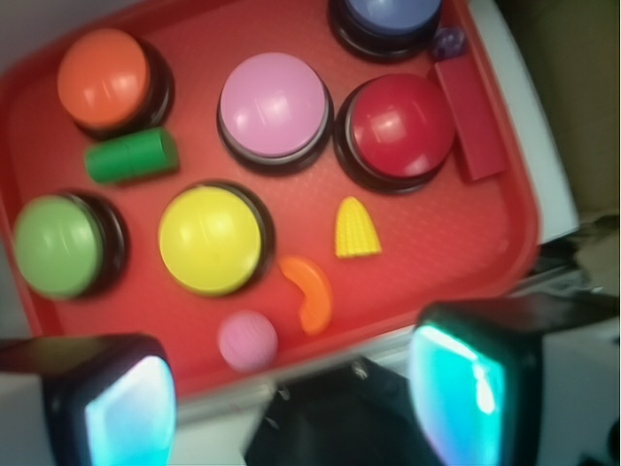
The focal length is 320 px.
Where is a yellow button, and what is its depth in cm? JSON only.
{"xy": [210, 232], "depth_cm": 21.9}
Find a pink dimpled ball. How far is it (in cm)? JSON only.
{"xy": [246, 337], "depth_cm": 22.3}
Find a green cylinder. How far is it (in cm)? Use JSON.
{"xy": [141, 154], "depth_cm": 22.8}
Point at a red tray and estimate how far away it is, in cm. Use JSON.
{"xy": [458, 238], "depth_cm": 24.5}
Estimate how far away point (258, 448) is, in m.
0.231
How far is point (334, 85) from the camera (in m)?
0.245
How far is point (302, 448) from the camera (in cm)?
21.8
